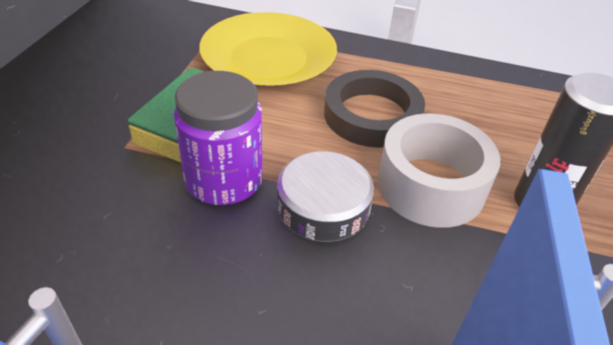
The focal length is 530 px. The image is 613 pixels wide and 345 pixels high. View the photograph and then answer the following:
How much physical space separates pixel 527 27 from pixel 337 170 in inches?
82.96

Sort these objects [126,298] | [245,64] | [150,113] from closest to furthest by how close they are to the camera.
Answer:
[126,298] → [150,113] → [245,64]

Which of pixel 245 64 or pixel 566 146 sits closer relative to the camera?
pixel 566 146

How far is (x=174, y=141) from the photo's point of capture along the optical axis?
1.643 ft

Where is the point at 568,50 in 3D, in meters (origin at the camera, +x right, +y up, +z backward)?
(1.061, 0.491, -2.140)

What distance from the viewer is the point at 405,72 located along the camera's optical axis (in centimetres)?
65.3

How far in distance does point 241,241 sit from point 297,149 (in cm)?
12.9

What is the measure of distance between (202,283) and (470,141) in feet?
0.91

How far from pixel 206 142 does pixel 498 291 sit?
0.806 ft

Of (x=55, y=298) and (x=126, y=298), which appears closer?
(x=55, y=298)

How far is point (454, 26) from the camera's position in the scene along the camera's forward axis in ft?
7.34

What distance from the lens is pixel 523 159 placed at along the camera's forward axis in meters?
0.55

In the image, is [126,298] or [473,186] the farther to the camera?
[473,186]

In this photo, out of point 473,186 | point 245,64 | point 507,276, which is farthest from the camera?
point 245,64

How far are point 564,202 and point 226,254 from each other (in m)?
0.28

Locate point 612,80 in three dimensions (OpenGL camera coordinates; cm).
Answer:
(24.3, 7.3, -41.9)

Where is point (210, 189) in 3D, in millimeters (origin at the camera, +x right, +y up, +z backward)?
(-84, -15, -463)

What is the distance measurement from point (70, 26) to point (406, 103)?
44.8 cm

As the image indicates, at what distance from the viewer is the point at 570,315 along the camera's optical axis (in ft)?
0.65

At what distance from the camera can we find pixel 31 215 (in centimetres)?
46.4

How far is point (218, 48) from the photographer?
2.133 ft

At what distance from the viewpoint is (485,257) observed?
45.7cm

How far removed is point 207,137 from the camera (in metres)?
0.42
